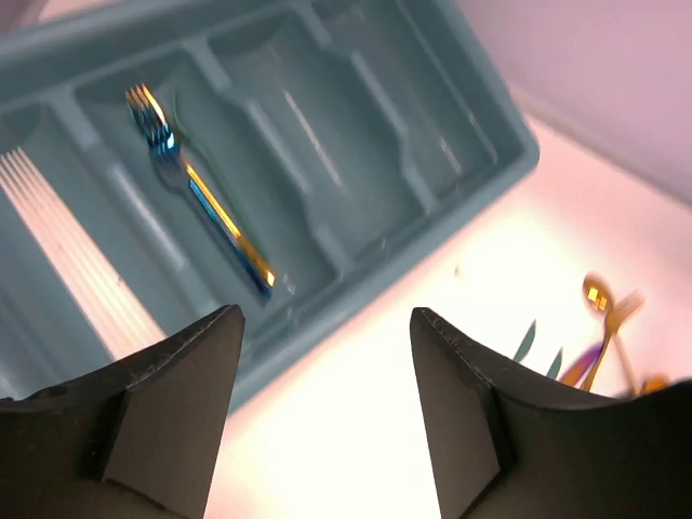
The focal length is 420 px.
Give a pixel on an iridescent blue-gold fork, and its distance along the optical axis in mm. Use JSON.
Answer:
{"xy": [205, 194], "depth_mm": 385}

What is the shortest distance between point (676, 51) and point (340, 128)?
0.396m

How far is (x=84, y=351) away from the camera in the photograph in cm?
32.7

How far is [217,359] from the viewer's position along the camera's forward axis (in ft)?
0.403

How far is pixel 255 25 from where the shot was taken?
1.312ft

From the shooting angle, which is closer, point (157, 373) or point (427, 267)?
point (157, 373)

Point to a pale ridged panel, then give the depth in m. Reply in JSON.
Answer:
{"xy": [66, 260], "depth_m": 0.340}

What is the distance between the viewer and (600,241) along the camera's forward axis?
0.598 metres

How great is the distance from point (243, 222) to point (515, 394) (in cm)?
35.3

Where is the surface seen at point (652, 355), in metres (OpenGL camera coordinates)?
(0.445, -0.127, -0.598)

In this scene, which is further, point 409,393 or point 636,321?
point 636,321

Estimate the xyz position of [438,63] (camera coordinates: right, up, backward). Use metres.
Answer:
(0.107, 0.225, -0.465)

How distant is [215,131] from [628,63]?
0.491 metres

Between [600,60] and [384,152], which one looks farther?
[600,60]

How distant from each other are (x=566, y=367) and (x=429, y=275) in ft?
0.742

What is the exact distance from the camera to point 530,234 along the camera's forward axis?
54.9cm

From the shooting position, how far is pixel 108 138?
1.116 ft

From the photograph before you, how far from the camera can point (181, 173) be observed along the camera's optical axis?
379mm

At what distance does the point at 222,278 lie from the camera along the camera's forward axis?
385 mm
